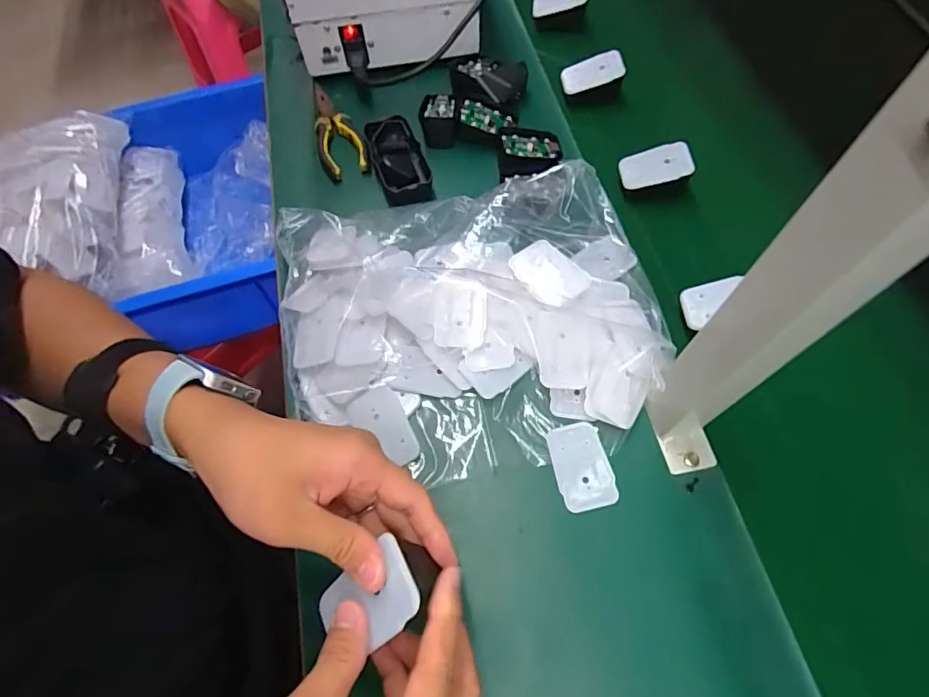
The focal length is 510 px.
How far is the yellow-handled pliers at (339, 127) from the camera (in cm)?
59.2
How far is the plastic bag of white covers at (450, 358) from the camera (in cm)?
44.7
